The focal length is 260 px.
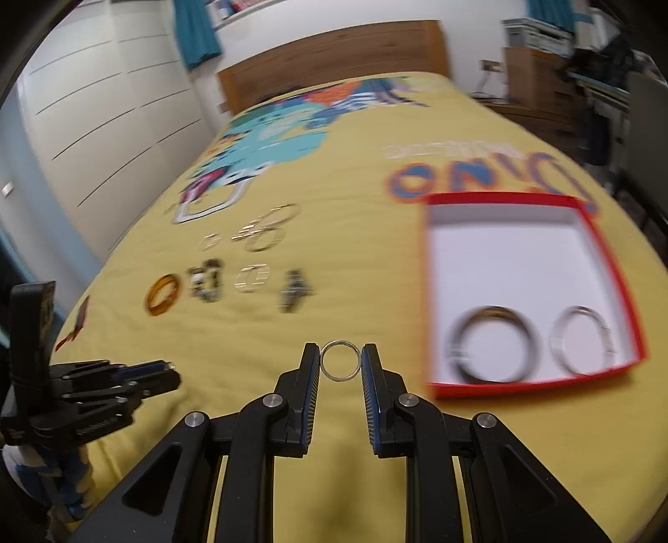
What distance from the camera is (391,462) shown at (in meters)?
0.14

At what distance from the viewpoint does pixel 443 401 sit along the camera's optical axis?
0.16 meters

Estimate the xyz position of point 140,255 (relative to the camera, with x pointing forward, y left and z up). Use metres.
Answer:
(0.483, 0.483, 0.071)

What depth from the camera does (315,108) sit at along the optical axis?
1.06 metres

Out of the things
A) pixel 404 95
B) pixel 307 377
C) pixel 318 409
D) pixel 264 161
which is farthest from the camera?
pixel 404 95

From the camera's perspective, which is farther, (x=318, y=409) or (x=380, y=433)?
(x=318, y=409)

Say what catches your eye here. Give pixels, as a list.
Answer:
- red box (626, 301)
- dark bangle (491, 349)
- plain silver ring (340, 360)
- wooden headboard (334, 54)
- silver bangle (583, 341)

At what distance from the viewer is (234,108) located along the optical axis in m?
1.48

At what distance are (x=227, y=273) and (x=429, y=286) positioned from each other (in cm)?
25.2

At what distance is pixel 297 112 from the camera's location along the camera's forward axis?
107.4 cm

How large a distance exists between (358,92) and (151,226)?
1118mm

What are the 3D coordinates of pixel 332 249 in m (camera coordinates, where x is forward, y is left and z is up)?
(0.297, 0.009, 0.041)

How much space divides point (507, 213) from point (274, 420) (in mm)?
305

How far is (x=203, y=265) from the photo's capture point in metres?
0.35

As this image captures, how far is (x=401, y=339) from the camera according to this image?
20.6 centimetres

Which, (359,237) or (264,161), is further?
(264,161)

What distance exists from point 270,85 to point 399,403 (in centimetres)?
198.3

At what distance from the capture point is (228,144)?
0.99 meters
